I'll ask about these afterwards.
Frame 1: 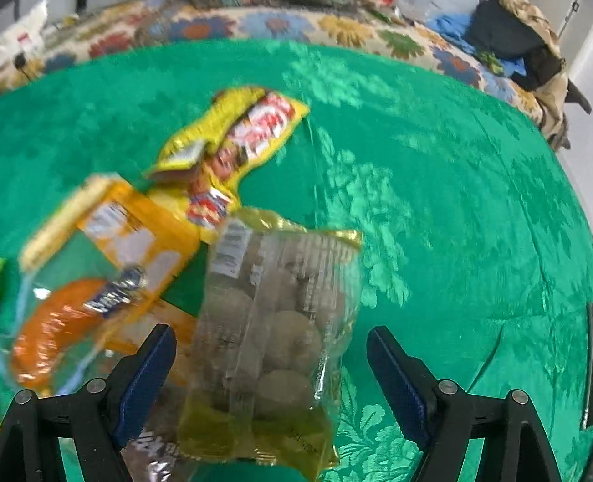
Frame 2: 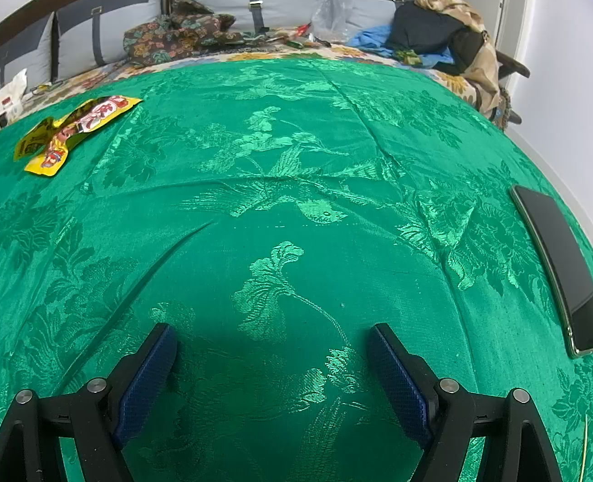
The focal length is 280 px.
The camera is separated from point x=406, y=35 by 795 mm.
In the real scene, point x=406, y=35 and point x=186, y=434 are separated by 1210 mm, point to point.
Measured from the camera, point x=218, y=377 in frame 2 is 103 mm away.
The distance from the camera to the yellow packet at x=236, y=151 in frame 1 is 170 mm.
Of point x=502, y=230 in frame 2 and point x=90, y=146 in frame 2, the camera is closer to point x=502, y=230 in frame 2.
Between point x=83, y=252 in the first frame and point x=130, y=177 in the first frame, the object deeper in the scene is point x=130, y=177 in the first frame.
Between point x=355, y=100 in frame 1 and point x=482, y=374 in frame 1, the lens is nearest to point x=482, y=374 in frame 1.
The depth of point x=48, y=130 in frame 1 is 183 mm.
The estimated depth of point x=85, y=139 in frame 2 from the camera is 230 mm.
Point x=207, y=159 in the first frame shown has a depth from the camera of 161 mm.
